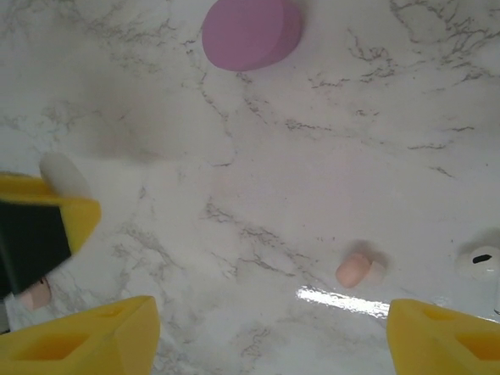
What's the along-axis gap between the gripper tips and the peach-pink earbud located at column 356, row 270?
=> The axial distance from the jaws to the peach-pink earbud located at column 356, row 270 is 7.5 centimeters.
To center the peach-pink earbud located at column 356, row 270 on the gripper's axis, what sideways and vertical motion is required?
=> The sideways and vertical offset from the gripper's axis to the peach-pink earbud located at column 356, row 270 is 4.5 centimeters right and 4.8 centimeters down.
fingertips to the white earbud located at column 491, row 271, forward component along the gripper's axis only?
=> In the gripper's forward direction, the gap from the tips to the white earbud located at column 491, row 271 measures 4.7 centimeters.
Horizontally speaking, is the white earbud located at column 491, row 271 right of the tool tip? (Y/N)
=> Y
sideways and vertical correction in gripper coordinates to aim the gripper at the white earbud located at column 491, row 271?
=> The alignment correction needed for the white earbud located at column 491, row 271 in gripper coordinates is 9.6 centimeters right and 2.5 centimeters down.
